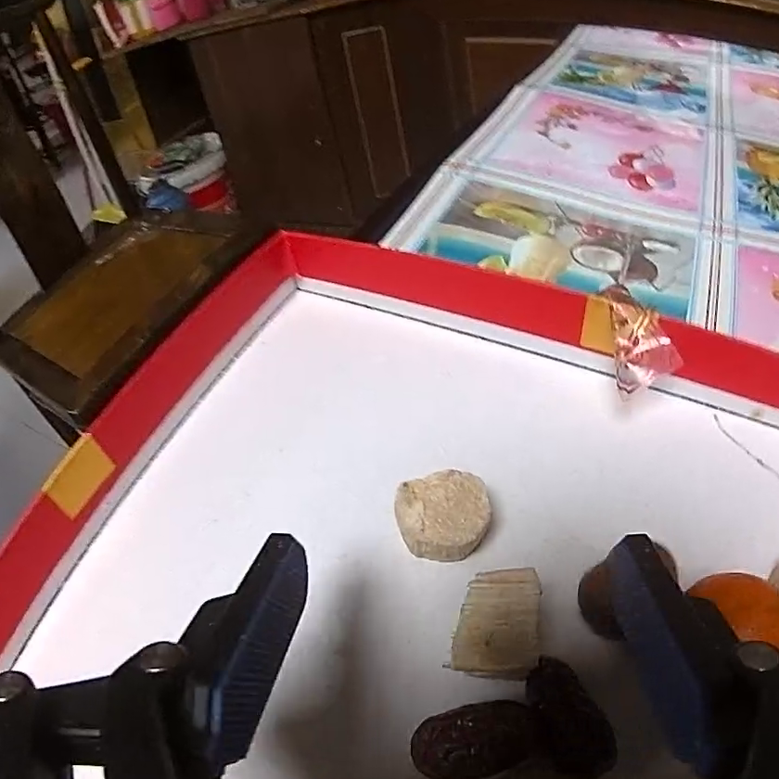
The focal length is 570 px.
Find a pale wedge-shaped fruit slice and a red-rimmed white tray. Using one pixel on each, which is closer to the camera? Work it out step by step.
Pale wedge-shaped fruit slice: at (499, 624), depth ≈ 11.5 cm
Red-rimmed white tray: at (374, 415), depth ≈ 18.8 cm
Depths: 11.5 < 18.8
Closer to the camera: pale wedge-shaped fruit slice
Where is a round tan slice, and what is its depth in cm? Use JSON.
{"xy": [445, 513], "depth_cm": 14.7}
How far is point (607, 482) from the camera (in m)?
0.168
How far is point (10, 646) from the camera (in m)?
0.127
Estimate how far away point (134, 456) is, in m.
0.171
